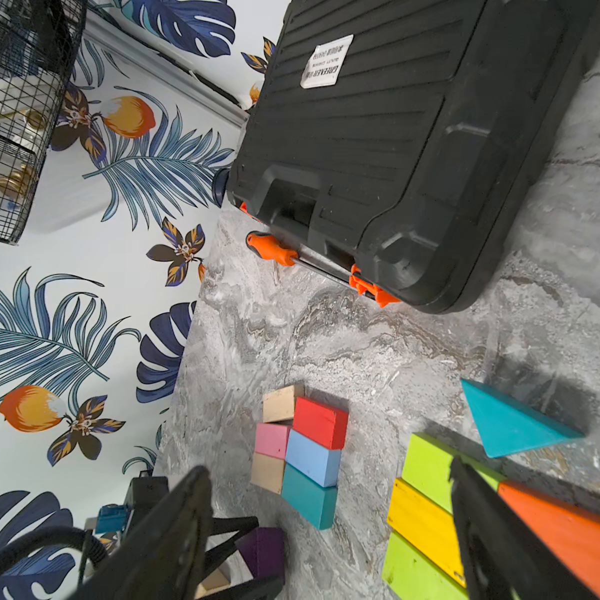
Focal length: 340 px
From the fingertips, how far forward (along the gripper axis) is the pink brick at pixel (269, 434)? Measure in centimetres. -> About 19.4 centimetres.
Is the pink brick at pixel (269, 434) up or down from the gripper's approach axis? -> To aim directly at the pink brick at pixel (269, 434), the end effector must shift, in its own frame, down.
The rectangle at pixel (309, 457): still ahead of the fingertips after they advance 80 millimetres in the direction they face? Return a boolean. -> true
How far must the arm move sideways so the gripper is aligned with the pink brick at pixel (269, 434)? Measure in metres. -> Around 0.070 metres left.
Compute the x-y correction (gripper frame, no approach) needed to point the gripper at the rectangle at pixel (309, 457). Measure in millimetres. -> In the tool frame, pointing the fingers straight at the rectangle at pixel (309, 457) calls for a shift of 23 millimetres left and 170 millimetres down.
